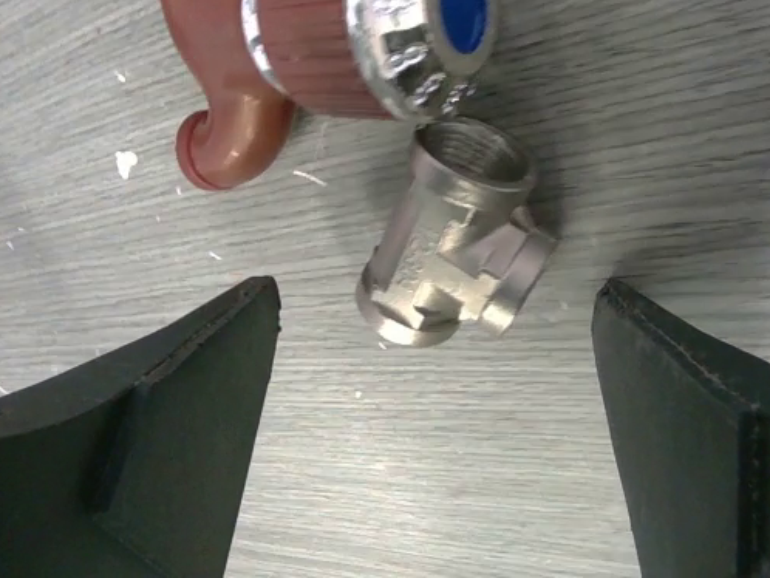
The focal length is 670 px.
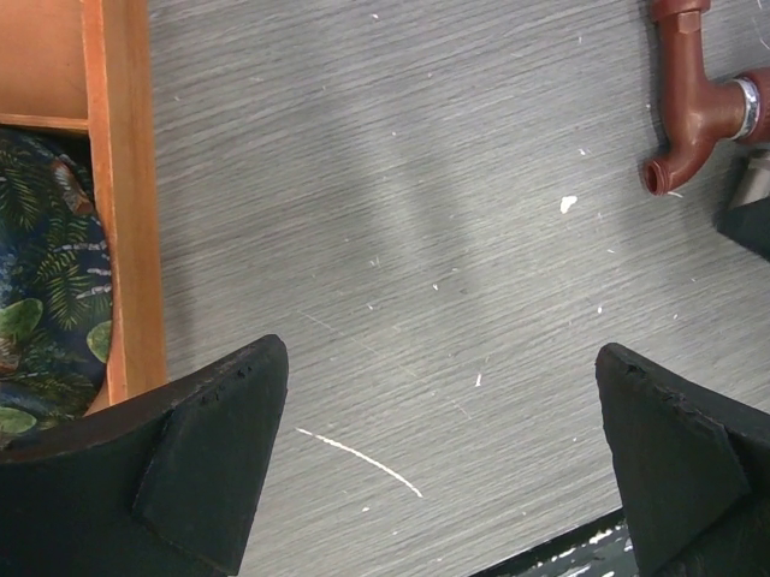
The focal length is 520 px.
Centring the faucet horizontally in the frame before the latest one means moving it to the right.
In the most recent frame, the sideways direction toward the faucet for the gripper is right.
